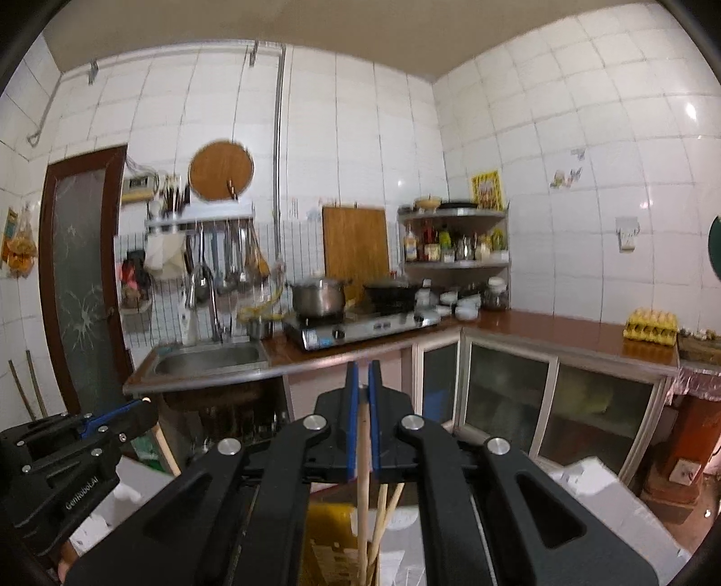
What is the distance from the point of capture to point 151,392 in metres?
0.777

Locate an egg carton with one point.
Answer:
[651,325]

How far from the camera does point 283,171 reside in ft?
4.732

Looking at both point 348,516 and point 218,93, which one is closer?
point 348,516

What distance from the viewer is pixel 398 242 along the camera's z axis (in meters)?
1.858

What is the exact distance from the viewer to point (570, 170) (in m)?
1.152

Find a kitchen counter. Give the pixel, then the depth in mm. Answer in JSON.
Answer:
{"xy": [541, 327], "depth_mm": 1182}

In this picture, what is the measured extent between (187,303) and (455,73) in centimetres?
252.8

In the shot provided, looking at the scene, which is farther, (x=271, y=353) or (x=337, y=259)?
(x=337, y=259)

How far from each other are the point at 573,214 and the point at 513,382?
1010mm

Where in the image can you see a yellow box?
(329, 541)

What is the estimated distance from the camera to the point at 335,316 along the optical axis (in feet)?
4.110

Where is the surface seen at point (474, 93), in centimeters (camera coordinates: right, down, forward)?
(87.8, -157.5, 159.9)

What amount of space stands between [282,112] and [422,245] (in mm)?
1260

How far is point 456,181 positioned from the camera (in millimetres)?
1972

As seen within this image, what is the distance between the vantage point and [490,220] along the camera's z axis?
1.677 meters

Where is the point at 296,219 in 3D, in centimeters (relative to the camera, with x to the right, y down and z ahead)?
(-36.6, -43.2, 150.7)

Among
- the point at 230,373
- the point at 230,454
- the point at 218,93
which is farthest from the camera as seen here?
the point at 218,93

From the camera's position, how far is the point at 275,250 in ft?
4.772

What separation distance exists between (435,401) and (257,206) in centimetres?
142.3
